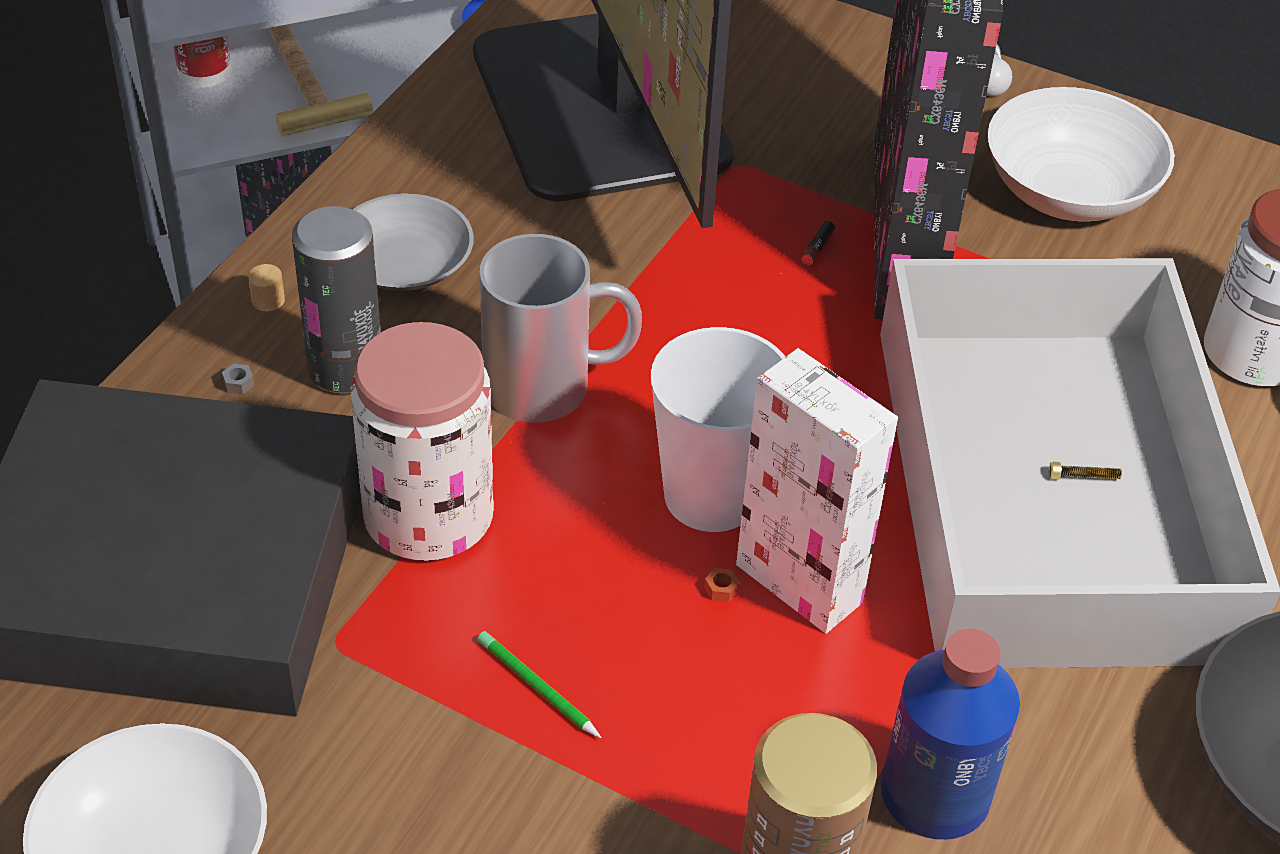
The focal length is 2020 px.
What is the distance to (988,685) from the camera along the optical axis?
43.77 inches

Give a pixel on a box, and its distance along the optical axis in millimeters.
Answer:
[929, 128], 1354 millimeters

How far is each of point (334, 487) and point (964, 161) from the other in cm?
47.8

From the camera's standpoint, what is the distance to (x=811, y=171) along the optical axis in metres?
1.599

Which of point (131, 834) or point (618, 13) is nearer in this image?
point (131, 834)

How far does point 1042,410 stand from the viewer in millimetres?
1425

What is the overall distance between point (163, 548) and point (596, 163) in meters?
0.510

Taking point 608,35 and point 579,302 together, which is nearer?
point 579,302

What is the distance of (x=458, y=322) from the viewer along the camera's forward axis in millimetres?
1468

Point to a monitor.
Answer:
(595, 105)

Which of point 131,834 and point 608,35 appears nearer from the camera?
point 131,834

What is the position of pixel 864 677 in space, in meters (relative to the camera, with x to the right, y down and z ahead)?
(0.141, 0.157, 1.265)

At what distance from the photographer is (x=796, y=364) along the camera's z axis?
1.201 meters

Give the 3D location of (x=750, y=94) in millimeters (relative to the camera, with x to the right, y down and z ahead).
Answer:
(91, -274, 1663)

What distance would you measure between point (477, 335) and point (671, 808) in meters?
0.418

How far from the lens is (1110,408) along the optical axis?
142.8cm

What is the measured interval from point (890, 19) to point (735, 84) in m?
0.168

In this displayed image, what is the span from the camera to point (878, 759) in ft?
4.015

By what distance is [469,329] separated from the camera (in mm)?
1464
